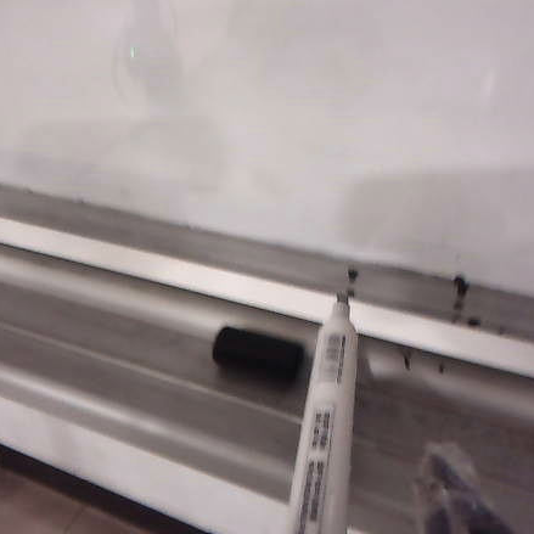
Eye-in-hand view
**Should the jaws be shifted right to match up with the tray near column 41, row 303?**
No.

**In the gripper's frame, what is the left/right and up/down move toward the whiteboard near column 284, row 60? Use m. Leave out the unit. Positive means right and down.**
[0.019, -0.067]

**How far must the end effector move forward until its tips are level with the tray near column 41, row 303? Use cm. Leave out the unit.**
13.2

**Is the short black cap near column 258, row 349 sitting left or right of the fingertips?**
right

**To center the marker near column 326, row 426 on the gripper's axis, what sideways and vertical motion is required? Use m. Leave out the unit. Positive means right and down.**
[0.030, 0.027]

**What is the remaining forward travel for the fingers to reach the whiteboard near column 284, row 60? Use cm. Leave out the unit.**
9.1

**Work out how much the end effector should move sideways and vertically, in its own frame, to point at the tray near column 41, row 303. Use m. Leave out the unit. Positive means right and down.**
[-0.085, 0.042]

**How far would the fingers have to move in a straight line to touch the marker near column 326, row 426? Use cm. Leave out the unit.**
5.7

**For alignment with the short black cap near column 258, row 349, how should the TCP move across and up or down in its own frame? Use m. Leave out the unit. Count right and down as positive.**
[0.011, 0.035]

